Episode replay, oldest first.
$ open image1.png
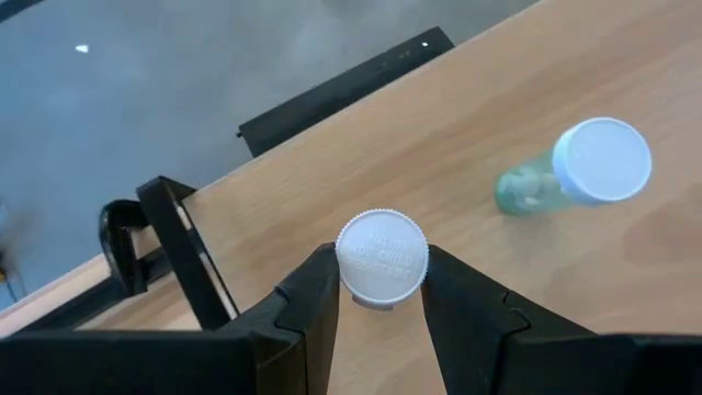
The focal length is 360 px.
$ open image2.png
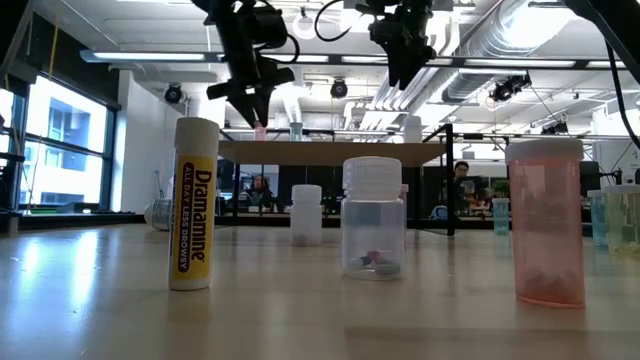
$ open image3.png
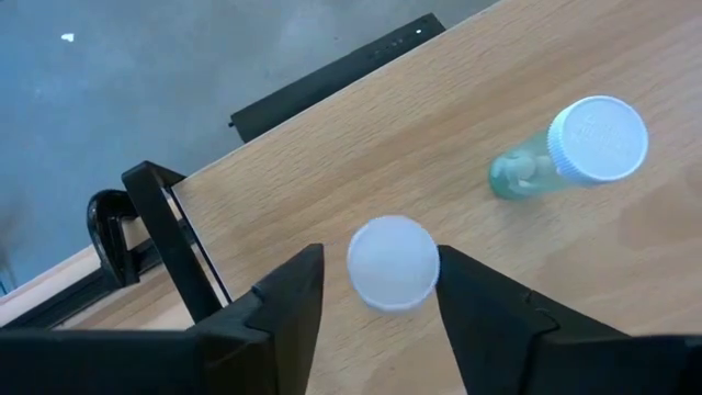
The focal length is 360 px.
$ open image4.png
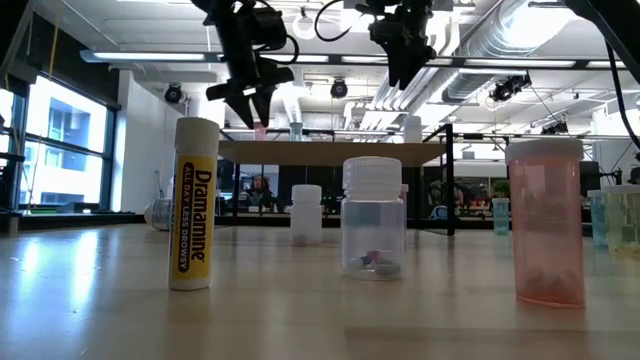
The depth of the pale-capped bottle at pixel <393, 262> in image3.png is 3.9 inches.
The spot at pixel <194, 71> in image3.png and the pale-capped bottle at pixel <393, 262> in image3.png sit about 46.7 inches from each other.
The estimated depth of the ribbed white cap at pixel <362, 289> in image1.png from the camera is 3.8 inches.
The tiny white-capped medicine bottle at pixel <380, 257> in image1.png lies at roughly 3.9 inches from the camera.
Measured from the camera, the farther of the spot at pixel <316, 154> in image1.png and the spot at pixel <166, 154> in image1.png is the spot at pixel <166, 154> in image1.png.
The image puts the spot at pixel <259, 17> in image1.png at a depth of 48.3 inches.
